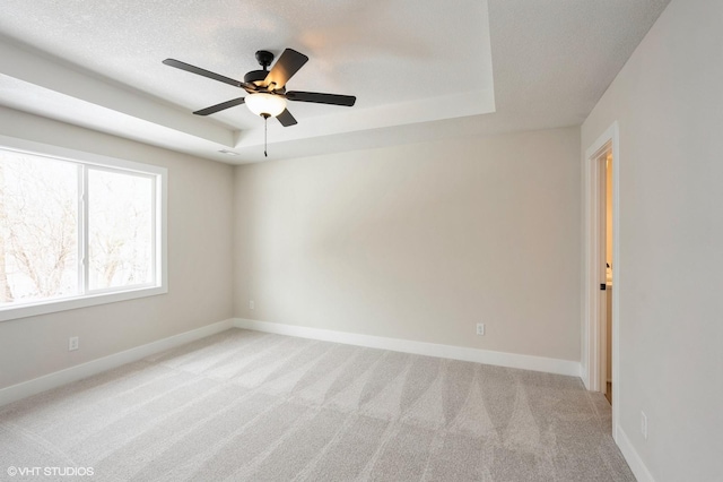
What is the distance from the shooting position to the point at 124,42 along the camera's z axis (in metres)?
2.16

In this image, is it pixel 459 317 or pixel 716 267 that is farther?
pixel 459 317

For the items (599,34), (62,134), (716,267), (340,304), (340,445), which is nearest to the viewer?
(716,267)

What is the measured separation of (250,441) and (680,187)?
2814 mm

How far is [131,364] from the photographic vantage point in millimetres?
3494

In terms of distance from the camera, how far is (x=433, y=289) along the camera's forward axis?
3729mm

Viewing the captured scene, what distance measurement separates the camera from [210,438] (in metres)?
2.21

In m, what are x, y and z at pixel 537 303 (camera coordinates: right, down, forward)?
(1.81, 0.65, 3.29)

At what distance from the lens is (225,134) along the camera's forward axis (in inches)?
152

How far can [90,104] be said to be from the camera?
2625 millimetres

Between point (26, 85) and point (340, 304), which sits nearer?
point (26, 85)

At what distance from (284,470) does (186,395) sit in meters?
1.40

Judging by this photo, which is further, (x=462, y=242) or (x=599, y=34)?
(x=462, y=242)

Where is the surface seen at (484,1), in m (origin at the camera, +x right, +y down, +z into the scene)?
(0.67, -1.30, 1.74)

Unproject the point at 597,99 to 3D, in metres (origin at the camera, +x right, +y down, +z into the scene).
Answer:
(1.84, -1.11, 2.49)

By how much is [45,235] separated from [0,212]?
0.36m

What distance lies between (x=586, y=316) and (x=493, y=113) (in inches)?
79.3

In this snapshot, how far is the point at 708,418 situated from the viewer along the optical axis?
3.98 ft

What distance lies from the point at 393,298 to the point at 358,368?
95cm

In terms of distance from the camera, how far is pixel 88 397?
2.78 m

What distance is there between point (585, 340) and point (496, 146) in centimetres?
208

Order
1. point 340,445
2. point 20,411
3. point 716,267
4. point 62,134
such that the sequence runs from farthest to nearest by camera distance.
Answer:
point 62,134 → point 20,411 → point 340,445 → point 716,267

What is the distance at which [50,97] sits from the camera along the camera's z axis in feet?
8.18
